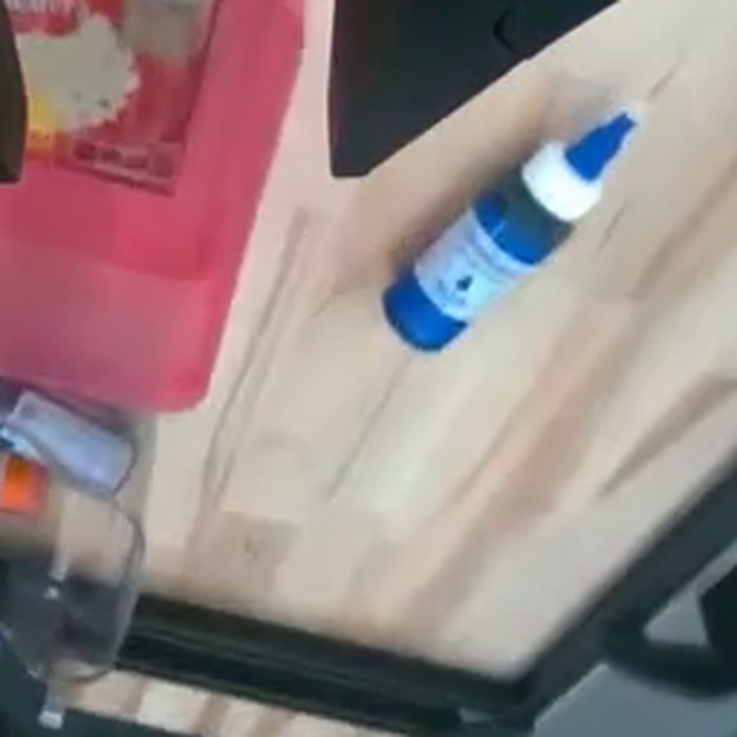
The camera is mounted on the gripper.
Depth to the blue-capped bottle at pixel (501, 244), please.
34.9 centimetres

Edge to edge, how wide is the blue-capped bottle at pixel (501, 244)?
3.4 centimetres

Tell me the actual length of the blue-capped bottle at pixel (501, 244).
12.0 centimetres

